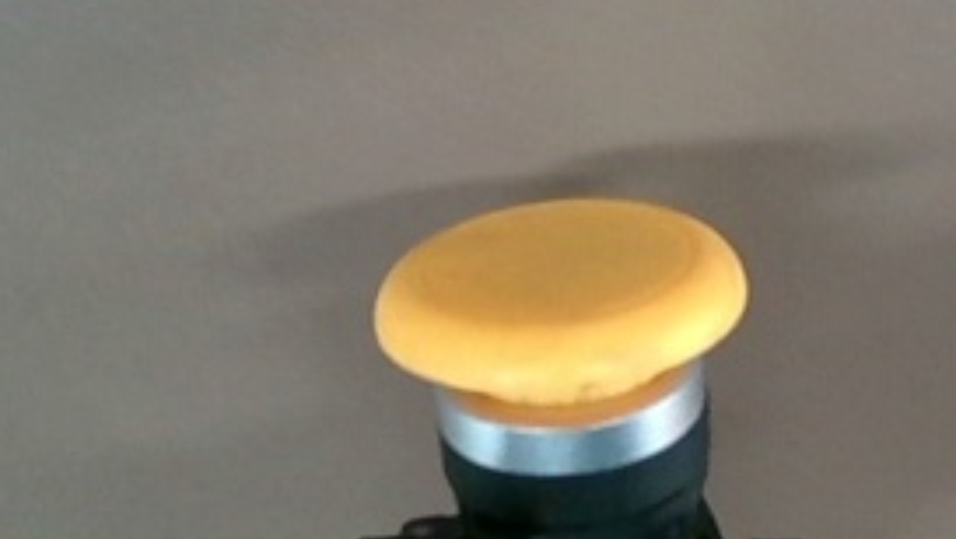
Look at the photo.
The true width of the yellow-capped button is 1.5in.
